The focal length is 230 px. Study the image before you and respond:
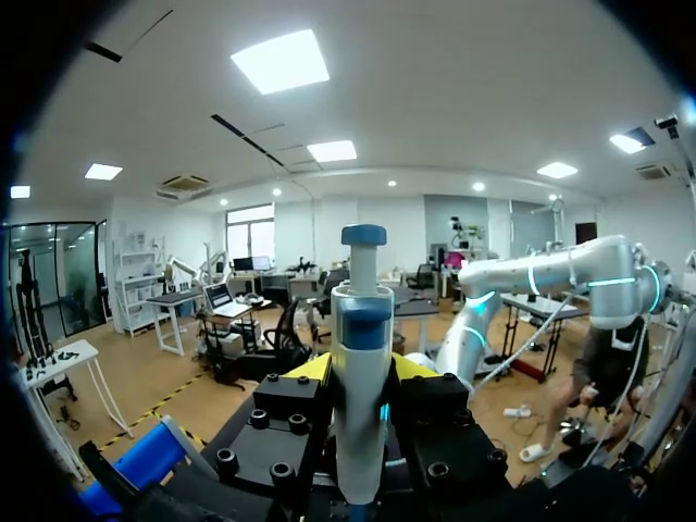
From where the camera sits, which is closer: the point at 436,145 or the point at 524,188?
the point at 436,145

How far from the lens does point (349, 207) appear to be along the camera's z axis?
5.14 meters

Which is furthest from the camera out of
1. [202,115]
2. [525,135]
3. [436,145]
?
[436,145]

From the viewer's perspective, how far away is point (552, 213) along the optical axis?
466.0 centimetres

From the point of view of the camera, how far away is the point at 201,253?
16.037 feet

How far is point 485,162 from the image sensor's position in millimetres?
3004

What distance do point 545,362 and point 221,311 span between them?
10.236 ft

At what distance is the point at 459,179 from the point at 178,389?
17.158 feet

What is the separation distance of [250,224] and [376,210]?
10.289 ft

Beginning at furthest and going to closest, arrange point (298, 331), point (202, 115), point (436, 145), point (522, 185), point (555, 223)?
point (555, 223) > point (522, 185) > point (298, 331) > point (436, 145) > point (202, 115)

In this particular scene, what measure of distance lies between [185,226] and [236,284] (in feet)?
6.48

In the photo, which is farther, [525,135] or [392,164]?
[392,164]

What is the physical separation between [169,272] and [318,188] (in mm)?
3290

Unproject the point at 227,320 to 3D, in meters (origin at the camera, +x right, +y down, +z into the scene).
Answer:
(-1.120, 0.408, 1.710)

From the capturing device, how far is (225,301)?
2023mm

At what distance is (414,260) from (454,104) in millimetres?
3884

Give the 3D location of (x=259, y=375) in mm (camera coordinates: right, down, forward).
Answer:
(-658, 679, 1309)

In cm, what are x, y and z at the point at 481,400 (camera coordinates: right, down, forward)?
(104.8, 110.8, 156.9)

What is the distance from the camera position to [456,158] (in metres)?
3.01

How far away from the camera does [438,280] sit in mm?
4798

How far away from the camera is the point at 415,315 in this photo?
5.846ft

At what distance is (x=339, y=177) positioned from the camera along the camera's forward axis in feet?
12.71

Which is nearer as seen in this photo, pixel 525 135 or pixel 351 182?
pixel 525 135
